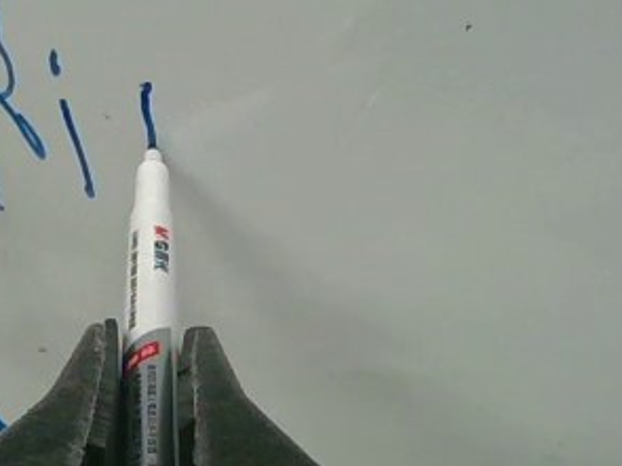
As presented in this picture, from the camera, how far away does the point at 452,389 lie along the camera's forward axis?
0.210m

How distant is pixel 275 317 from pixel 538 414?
0.068 m

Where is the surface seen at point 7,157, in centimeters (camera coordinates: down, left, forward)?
(-2.1, 8.2, 21.6)

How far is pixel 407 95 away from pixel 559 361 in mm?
72

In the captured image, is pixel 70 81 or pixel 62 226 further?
pixel 62 226

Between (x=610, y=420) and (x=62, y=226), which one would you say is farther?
(x=62, y=226)

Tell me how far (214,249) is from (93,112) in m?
0.046

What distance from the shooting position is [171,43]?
0.592 feet

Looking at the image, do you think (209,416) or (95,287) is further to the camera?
(95,287)

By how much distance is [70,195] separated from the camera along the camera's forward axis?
0.710 feet

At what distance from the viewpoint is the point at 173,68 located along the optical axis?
0.184 metres

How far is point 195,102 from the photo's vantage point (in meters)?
0.187

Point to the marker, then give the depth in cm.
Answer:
(148,279), 15.2 cm

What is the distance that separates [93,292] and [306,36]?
0.107m

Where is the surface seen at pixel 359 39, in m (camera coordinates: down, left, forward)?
(-0.038, -0.009, 0.166)

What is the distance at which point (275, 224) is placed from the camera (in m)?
0.199

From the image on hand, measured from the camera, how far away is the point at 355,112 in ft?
0.576

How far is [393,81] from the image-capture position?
16.9 cm

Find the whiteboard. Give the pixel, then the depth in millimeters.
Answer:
(464, 150), 172 millimeters
